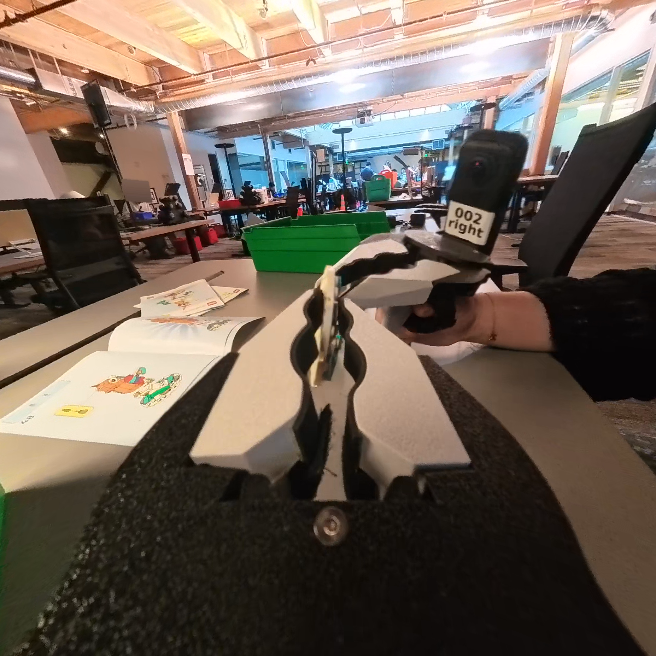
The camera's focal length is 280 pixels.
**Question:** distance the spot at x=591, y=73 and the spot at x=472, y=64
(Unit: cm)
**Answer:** 196.7 centimetres

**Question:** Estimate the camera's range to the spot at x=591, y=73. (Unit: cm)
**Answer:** 467.3 centimetres

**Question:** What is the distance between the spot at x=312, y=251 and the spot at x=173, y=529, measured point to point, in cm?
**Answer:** 58.4 centimetres

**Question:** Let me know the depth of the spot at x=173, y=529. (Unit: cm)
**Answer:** 4.9 centimetres

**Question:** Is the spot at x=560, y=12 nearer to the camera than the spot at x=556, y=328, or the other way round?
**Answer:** The spot at x=556, y=328

